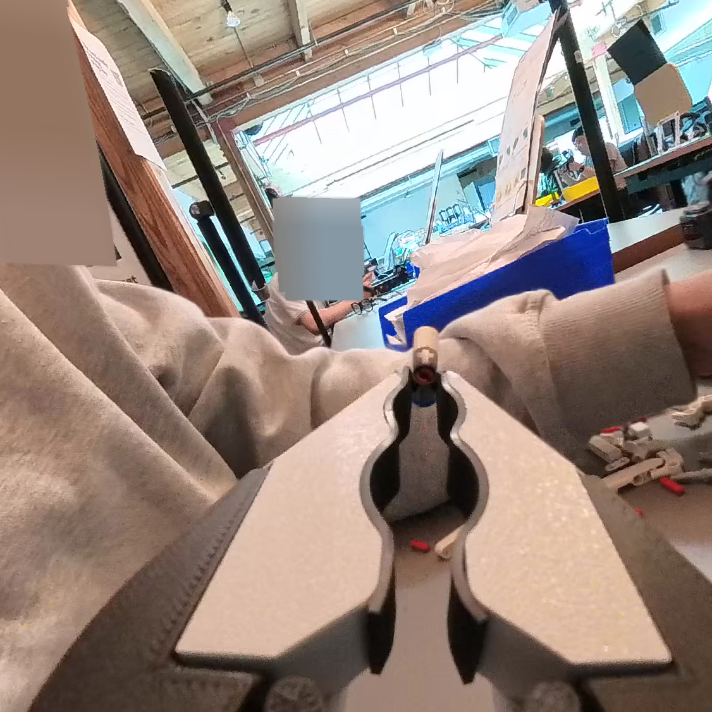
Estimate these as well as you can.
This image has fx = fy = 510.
larger camera distance the grey sleeve @ x=279, y=357 or the spot at pixel x=140, y=623: grey sleeve @ x=279, y=357
depth at the small pin assembly @ x=425, y=352 (meters): 0.14
depth at the spot at pixel x=155, y=631 (meters): 0.07
depth of the spot at pixel x=110, y=460 (meters): 0.26
est. distance the spot at pixel x=183, y=430 to the grey sleeve @ x=279, y=357 (meters): 0.09
the small pin assembly @ x=425, y=352 / the spot at pixel x=620, y=45 distance (meters): 3.08
the spot at pixel x=675, y=329 camera range (meters): 0.24
